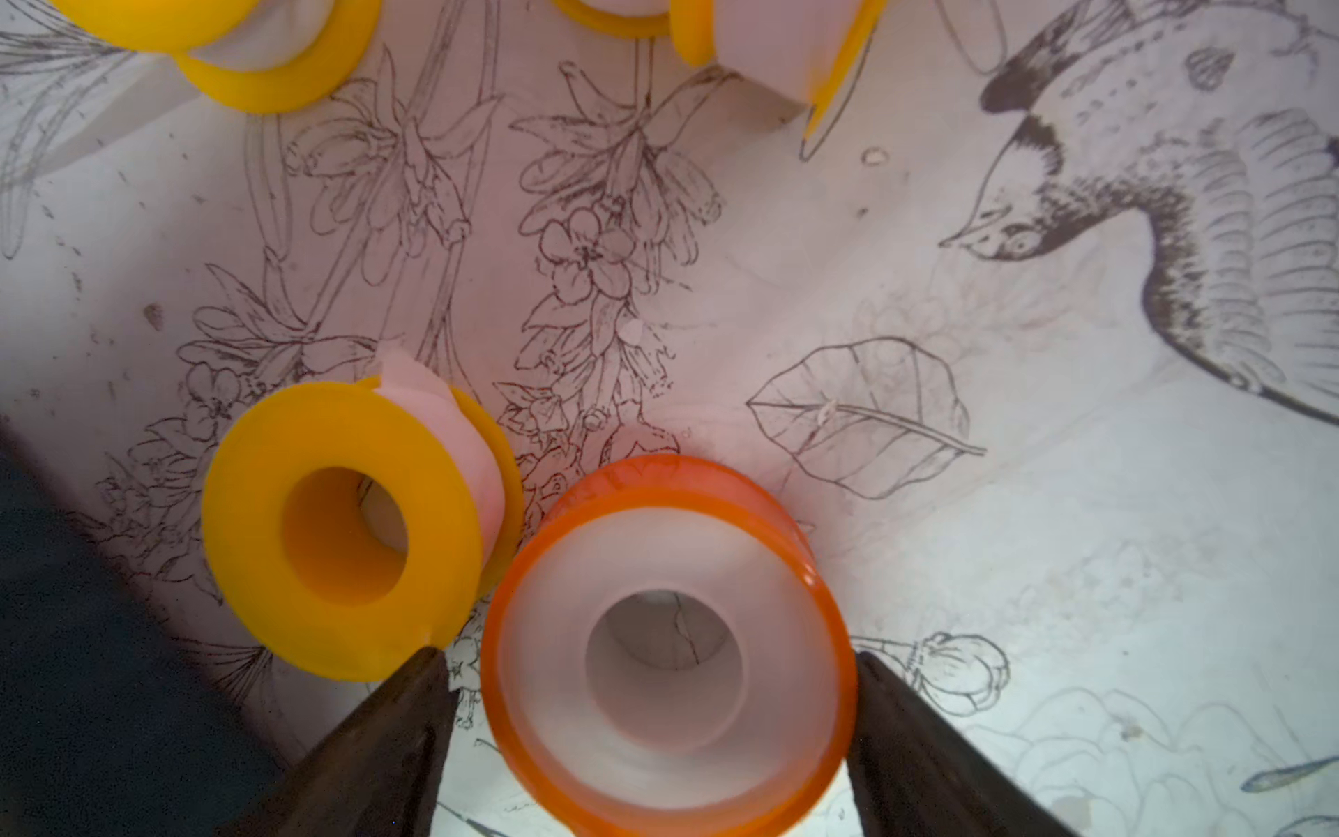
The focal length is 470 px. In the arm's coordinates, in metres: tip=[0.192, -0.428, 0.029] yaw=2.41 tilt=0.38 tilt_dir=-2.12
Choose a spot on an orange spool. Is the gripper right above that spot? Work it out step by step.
Orange spool: pixel (664, 653)
Going straight down, the gripper lands at: (653, 631)
Gap right in the picture ≈ 0.002 m
Gap up in the picture ≈ -0.005 m
Picture right, in the arm's axes = (cos(yaw), sin(yaw)) = (cos(2.41), sin(2.41)) = (-0.744, 0.668)
Picture up, in the arm's axes = (-sin(yaw), cos(yaw)) = (-0.668, -0.744)
Move = gap right × picture right + gap up × picture up = 0.002 × (-0.744, 0.668) + (-0.005) × (-0.668, -0.744) = (0.002, 0.005) m
Target = tip + move = (0.192, -0.428) + (0.002, 0.005) = (0.194, -0.423) m
Distance to move = √(0.002² + 0.005²) = 0.005 m
Lined up (within 0.02 m)? 0.005 < 0.02, so yes
